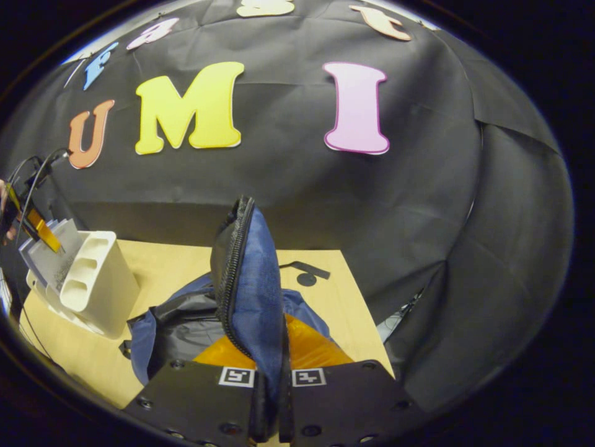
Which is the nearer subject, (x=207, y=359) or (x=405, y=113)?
(x=207, y=359)

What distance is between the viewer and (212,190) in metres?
0.565

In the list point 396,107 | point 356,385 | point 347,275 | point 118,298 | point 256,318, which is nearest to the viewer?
point 356,385

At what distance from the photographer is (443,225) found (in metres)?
0.659

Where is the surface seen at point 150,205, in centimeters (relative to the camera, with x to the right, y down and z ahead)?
(-48.9, -8.5, 56.1)

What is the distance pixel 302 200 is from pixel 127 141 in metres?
0.639

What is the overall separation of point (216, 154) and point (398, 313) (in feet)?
4.508

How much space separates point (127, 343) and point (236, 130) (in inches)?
26.05

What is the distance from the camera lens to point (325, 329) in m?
0.350

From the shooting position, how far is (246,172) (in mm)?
550

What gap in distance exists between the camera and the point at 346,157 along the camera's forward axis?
54.1 cm

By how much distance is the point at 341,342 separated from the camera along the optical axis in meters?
0.381

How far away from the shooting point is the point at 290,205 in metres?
0.612

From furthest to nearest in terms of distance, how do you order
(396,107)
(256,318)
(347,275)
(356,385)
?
1. (347,275)
2. (396,107)
3. (256,318)
4. (356,385)

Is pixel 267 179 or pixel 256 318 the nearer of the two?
pixel 256 318

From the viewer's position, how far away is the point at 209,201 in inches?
22.72

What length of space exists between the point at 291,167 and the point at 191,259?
17.95 inches

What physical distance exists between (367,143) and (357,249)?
1.359 ft

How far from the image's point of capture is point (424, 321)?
737mm

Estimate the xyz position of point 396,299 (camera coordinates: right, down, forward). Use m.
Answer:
(0.495, 0.397, 0.847)

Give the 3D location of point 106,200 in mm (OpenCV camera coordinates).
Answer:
(-694, -126, 500)

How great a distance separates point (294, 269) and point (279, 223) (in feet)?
0.562

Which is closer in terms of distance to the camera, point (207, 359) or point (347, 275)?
point (207, 359)
